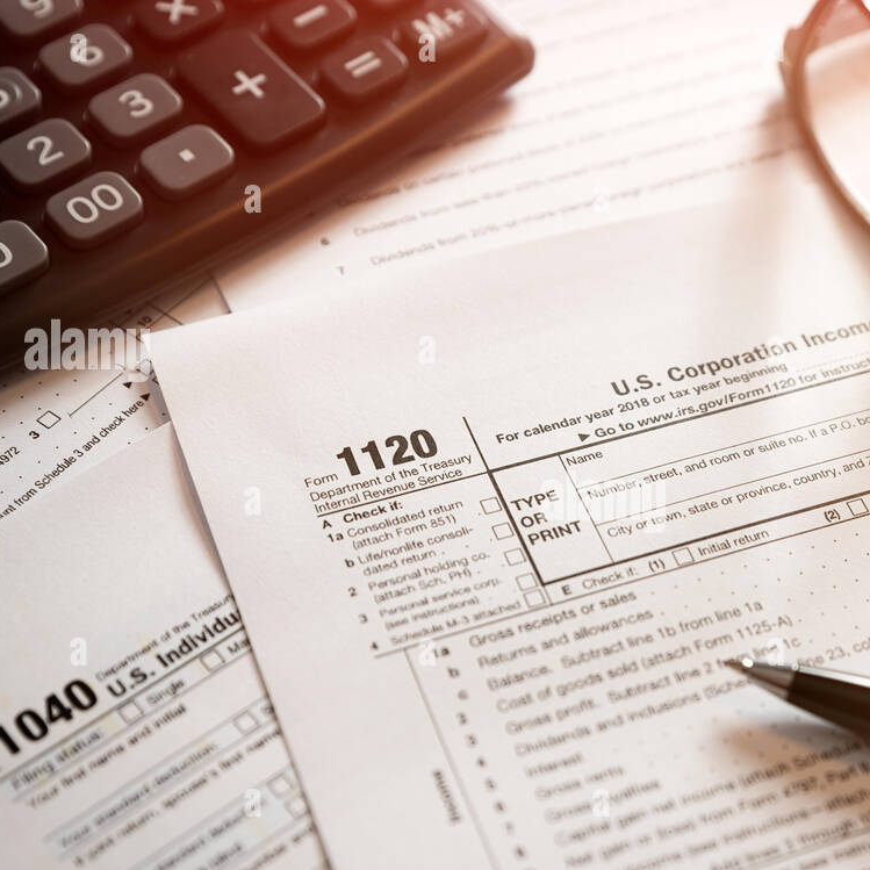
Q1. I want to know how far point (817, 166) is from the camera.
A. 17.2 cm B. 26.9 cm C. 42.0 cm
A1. B

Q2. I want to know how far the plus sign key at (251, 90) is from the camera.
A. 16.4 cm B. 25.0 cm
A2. B

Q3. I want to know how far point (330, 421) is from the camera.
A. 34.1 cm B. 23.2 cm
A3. B

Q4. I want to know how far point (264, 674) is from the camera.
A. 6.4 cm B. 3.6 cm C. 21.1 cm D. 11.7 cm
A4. C

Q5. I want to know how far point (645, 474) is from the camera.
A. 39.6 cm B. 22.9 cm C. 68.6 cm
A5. B

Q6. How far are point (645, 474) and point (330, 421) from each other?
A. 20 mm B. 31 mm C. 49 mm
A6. C

